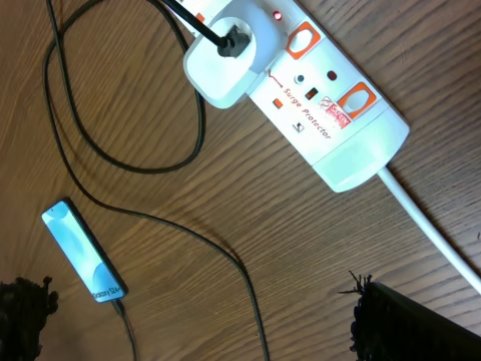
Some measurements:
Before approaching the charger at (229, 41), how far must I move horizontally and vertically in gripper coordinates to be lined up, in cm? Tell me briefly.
It's 1.5 centimetres to the right and 6.5 centimetres up.
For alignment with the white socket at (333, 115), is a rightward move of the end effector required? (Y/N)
Y
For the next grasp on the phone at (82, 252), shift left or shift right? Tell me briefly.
Left!
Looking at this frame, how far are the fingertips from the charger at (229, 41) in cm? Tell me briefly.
16.1 centimetres.
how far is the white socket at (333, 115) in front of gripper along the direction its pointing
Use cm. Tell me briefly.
About 14.8 centimetres.
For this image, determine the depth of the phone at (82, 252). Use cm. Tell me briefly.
The depth is 45.2 centimetres.
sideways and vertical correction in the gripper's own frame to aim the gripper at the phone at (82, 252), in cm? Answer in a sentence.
Move the gripper 17.2 centimetres to the left and 20.9 centimetres down.
